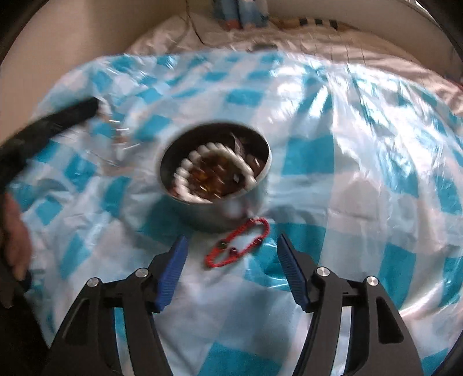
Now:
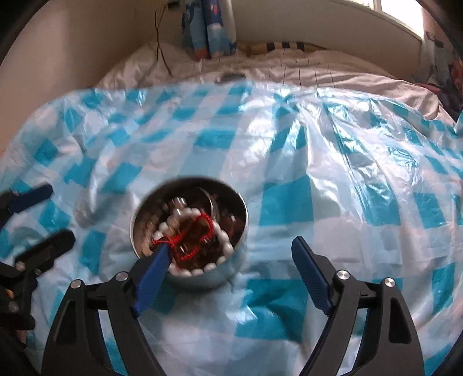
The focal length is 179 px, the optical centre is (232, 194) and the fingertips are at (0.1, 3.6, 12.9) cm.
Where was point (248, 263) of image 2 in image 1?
[267, 207]
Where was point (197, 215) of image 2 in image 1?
[224, 151]
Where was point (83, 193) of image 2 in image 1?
[111, 144]
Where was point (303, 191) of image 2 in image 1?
[326, 147]
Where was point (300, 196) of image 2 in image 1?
[323, 151]
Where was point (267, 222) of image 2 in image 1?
[289, 171]
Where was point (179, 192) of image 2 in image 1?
[207, 137]
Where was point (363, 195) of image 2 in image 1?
[384, 162]
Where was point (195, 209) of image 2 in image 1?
[222, 146]
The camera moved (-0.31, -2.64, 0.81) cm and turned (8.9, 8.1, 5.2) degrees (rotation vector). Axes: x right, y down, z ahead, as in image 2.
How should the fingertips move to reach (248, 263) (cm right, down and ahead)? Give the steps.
In image 1: (267, 207)
Lens distortion: too large to triangulate
Depth by eye ≈ 14.9 cm
Right of the camera ≈ 1.5 cm
Down from the camera ≈ 6.1 cm
Offset = (right, down, depth) − fingertips = (1.5, 6.1, 14.9) − (0.1, 3.6, 12.9) = (1.4, 2.5, 2.0) cm
Would closing now pinch that exact spot? no
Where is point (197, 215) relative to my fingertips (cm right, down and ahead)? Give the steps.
In image 1: (224, 151)
Lens distortion: small
Corrected for the turn = (224, 151) rotated by (-8.9, -8.1, -5.2) degrees = (196, 181)
Parallax in y = 181 − 215 = -34 px
Pixels from centre = 181 − 194 = -13 px
Depth = (focal length × move down − pixels from centre × move ahead) / parallax = (179 × (-2.64) − (-13) × 0.81) / (-34) = (-472.56 − (-10.53)) / (-34) = -462.03 / (-34) = 13.6 cm
Right of the camera = (x − centre x) × depth / focal length = (197 − 232) × 13.6 / 179 = -2.7 cm
Down from the camera = (y − centre y) × depth / focal length = (215 − 194) × 13.6 / 179 = 1.6 cm
Offset = (right, down, depth) − fingertips = (-2.7, 1.6, 13.6) − (0.1, 3.6, 12.9) = (-2.8, -2.0, 0.7) cm
Would closing now pinch that exact spot? maybe
